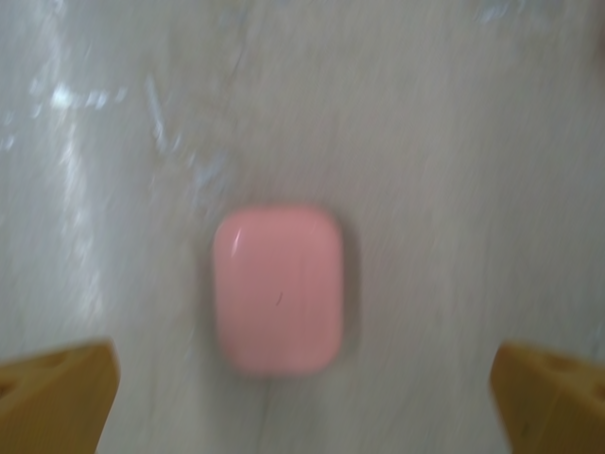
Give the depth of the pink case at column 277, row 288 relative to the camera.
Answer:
~130 millimetres.
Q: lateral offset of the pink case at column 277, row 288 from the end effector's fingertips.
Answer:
Left: 9 millimetres.
